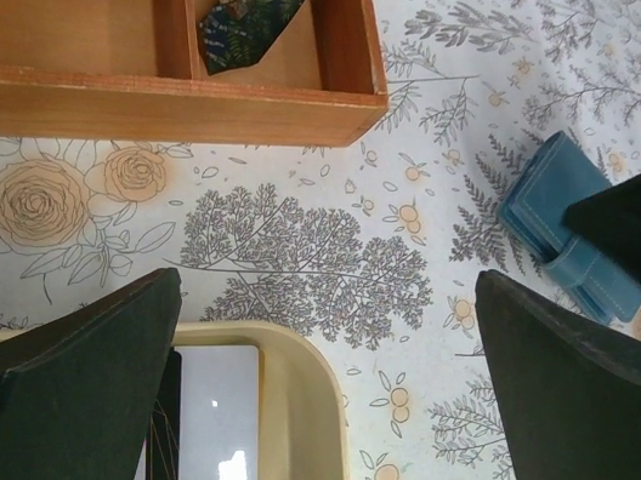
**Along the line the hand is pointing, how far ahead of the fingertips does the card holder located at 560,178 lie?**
Around 13.3 centimetres.

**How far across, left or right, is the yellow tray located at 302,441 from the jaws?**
Left 1.2 centimetres.

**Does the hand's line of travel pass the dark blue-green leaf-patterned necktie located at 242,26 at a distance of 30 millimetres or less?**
No.

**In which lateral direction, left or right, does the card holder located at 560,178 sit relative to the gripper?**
Right.

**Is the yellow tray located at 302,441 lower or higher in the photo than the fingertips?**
Lower.

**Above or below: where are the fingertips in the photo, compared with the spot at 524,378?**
Above.

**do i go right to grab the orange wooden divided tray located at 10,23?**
No.

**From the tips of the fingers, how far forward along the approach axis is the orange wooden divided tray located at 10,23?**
Around 12.7 centimetres.

